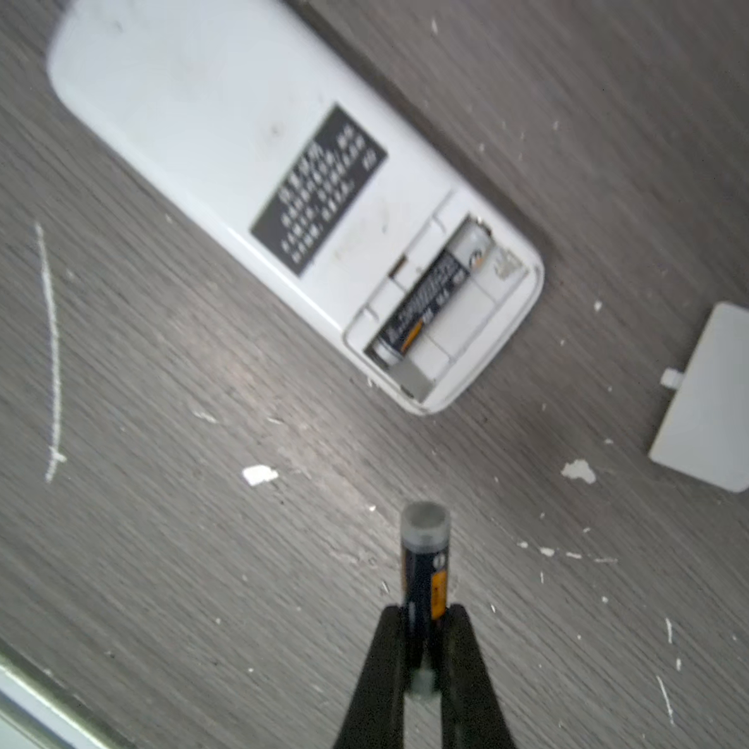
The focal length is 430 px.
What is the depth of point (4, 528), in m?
0.148
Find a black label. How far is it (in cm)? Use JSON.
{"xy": [342, 156], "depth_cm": 10.5}
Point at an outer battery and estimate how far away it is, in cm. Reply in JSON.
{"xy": [426, 517], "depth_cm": 7.7}
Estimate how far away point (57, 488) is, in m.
0.145
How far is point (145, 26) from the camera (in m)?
0.102
